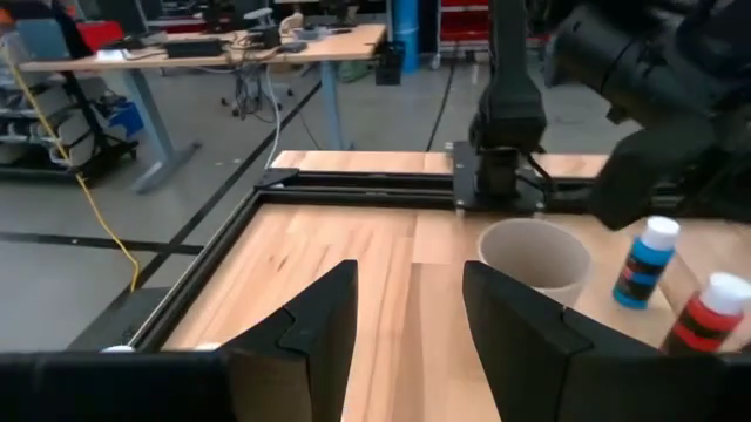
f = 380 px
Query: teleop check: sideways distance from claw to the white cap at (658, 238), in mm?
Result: 249 mm right to line up with the white cap at (658, 238).
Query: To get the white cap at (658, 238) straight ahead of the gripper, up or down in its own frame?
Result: In the gripper's frame, the vertical direction toward the white cap at (658, 238) is down.
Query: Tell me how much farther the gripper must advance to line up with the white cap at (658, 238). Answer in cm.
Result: Approximately 22 cm.
